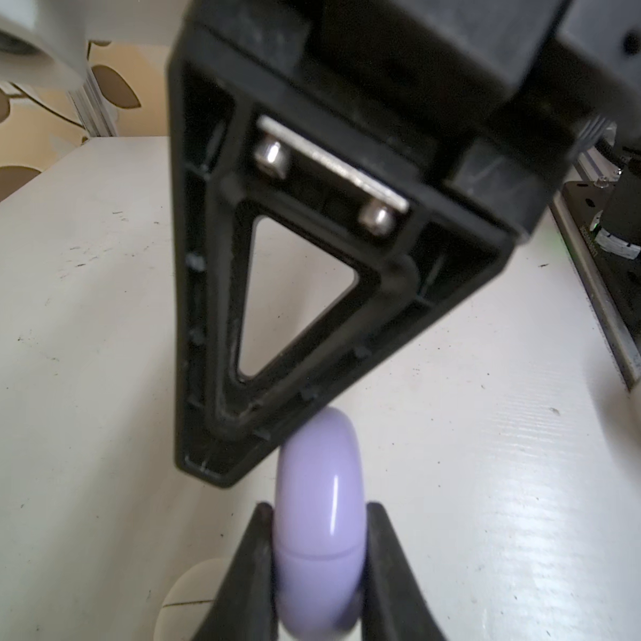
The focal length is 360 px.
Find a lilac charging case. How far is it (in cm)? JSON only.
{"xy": [319, 535], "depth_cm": 7.0}
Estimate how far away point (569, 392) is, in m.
0.239
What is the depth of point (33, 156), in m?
0.569
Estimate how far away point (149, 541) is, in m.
0.201
